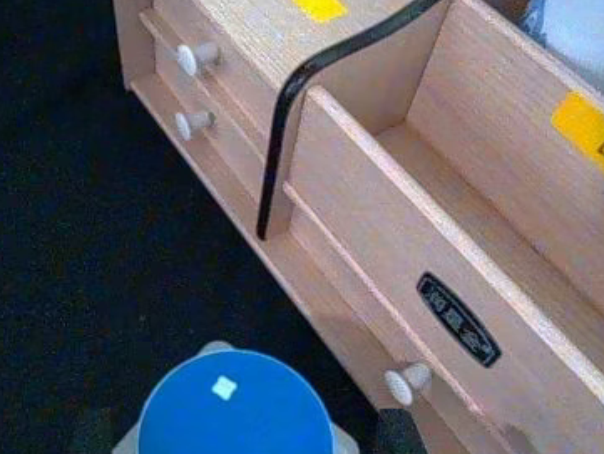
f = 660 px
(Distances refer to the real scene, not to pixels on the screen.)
The direct distance between the spot at (368, 282) and the spot at (382, 170) works out to 4.6 centimetres.
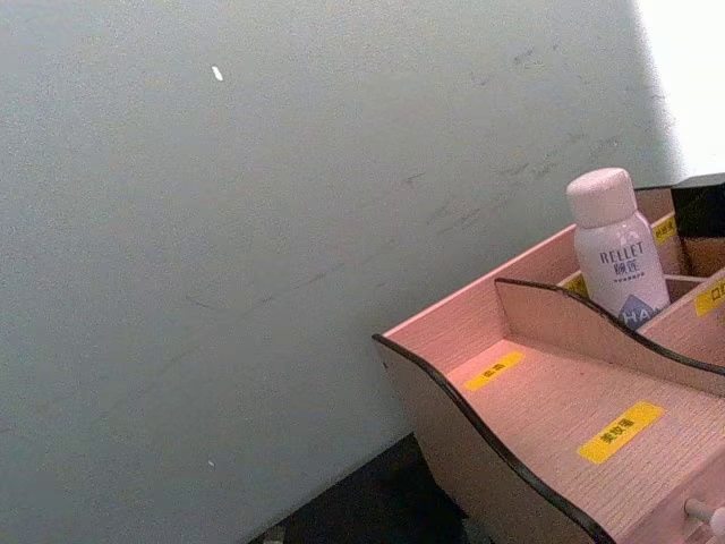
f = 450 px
The direct distance between the spot at (535, 49) and the spot at (249, 164) works out to 29.3 centimetres.
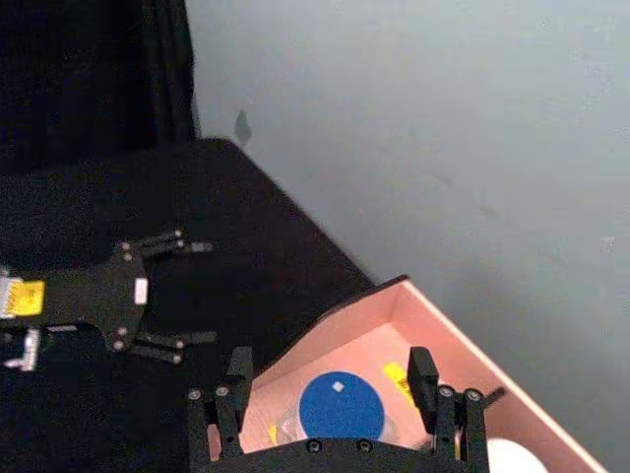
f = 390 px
The direct distance between the spot at (468, 36) and the spot at (222, 165) works out to 49.0 centimetres.
